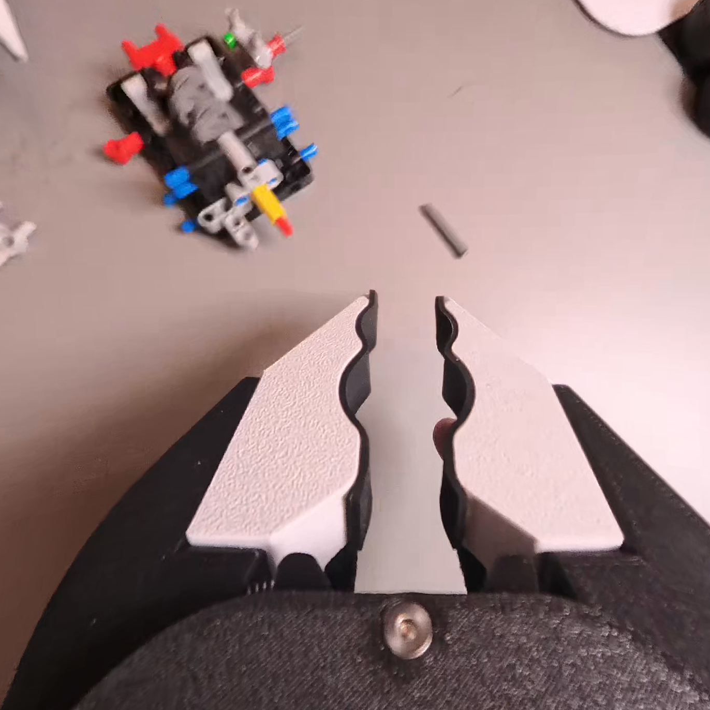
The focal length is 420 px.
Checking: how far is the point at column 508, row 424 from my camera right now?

~80 millimetres.

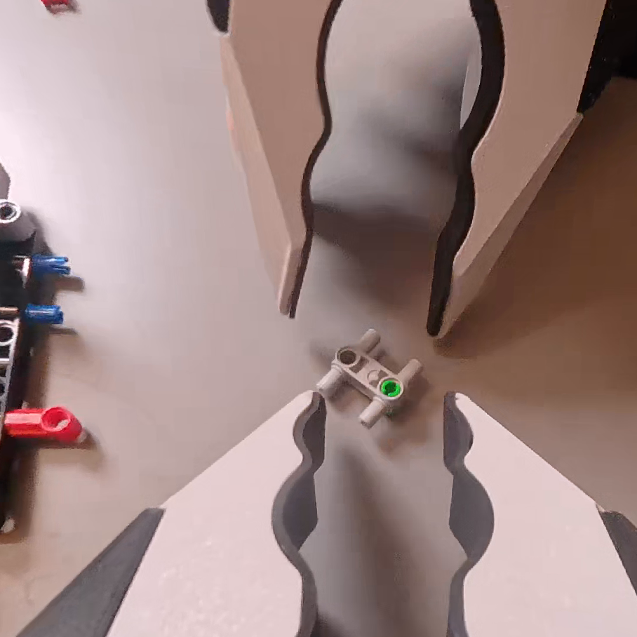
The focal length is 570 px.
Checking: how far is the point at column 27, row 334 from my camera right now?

~169 millimetres.

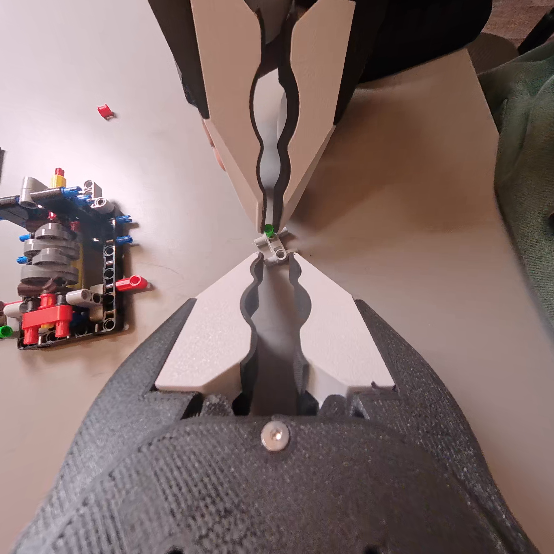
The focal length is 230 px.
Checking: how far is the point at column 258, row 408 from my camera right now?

~135 millimetres.

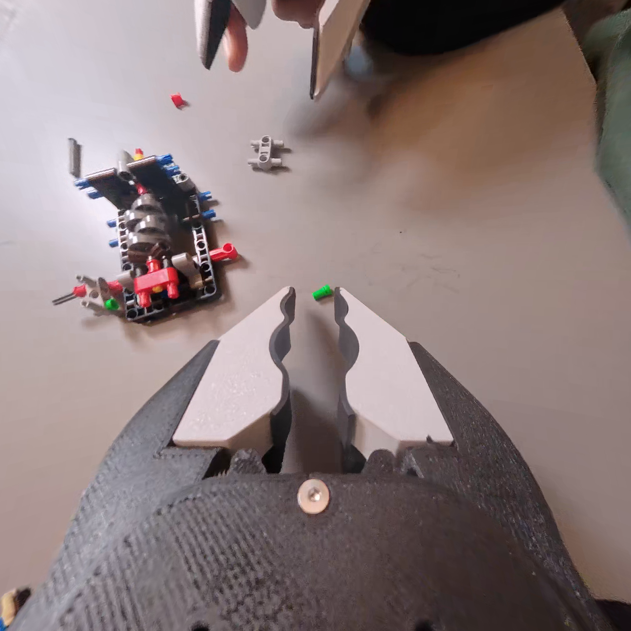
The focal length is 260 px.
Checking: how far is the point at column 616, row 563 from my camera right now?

~124 millimetres.

